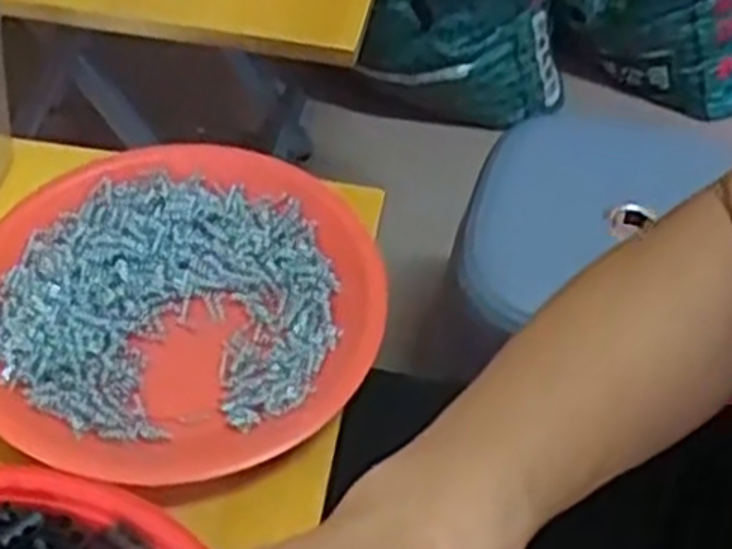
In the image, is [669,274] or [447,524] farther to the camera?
[669,274]

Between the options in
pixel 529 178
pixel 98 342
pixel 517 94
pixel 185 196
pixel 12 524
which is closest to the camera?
pixel 12 524

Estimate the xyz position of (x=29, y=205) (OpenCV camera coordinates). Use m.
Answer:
(-0.170, -0.035, 0.511)

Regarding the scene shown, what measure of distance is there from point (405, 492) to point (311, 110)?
109.5cm

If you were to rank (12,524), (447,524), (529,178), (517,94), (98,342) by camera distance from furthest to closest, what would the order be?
1. (517,94)
2. (529,178)
3. (98,342)
4. (12,524)
5. (447,524)

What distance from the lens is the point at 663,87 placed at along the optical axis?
1.391 m

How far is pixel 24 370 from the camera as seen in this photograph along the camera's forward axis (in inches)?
17.92

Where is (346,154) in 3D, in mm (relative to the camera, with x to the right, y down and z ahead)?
(-28, -170, 1436)

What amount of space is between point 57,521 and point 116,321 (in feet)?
0.349

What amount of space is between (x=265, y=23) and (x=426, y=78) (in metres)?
0.583

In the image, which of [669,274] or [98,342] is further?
[98,342]

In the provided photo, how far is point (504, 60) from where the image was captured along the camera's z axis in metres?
1.297

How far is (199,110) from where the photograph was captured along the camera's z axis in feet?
4.627

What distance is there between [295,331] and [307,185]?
8.6 cm

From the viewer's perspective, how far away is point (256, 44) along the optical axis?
664 mm

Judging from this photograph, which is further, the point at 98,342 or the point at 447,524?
the point at 98,342

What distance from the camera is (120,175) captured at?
1.742 ft

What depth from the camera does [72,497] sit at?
1.345ft

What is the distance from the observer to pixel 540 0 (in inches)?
51.75

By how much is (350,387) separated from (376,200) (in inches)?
5.62

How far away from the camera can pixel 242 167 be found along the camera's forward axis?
53.4cm

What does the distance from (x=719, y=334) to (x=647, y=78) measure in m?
1.087

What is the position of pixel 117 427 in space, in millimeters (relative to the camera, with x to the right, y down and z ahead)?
(-109, 67, 451)
